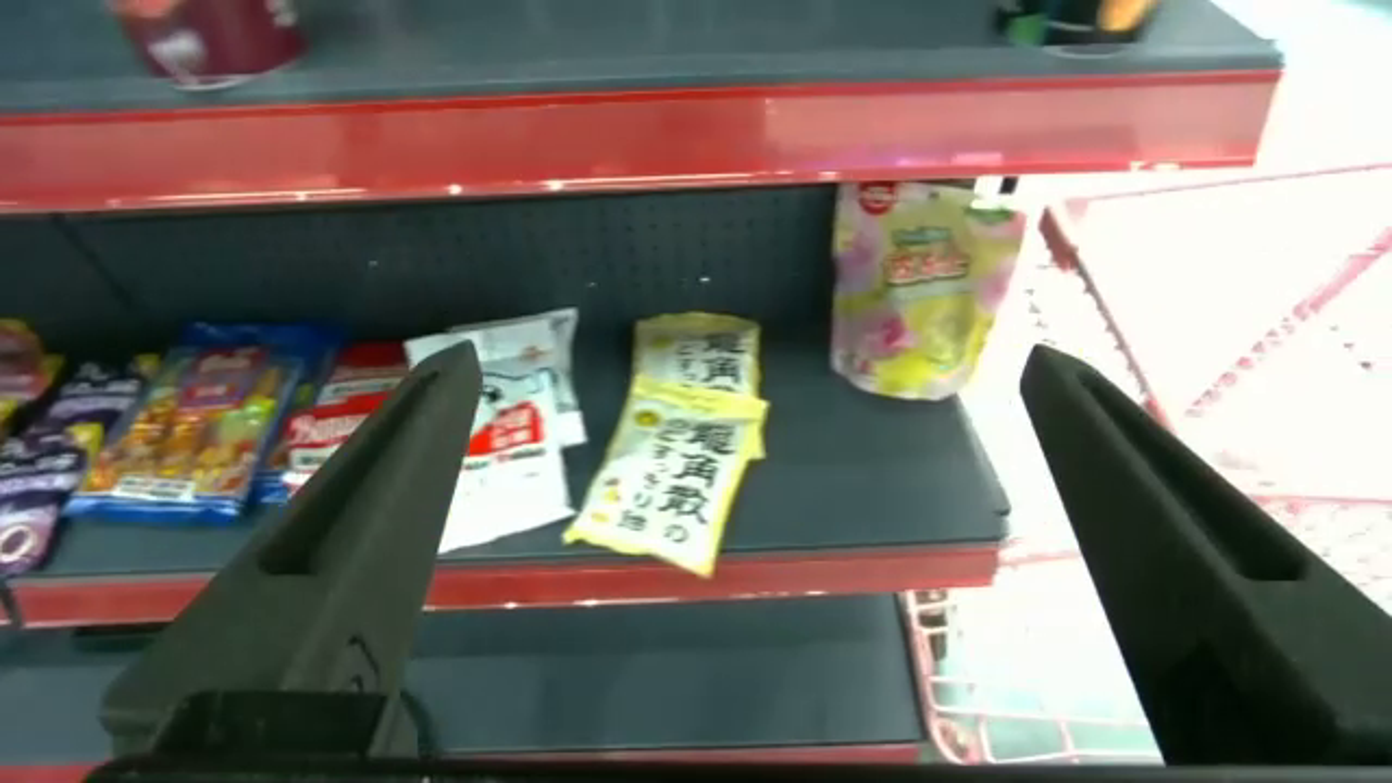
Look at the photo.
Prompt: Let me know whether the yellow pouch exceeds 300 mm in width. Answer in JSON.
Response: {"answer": false}

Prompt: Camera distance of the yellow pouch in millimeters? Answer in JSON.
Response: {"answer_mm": 675}

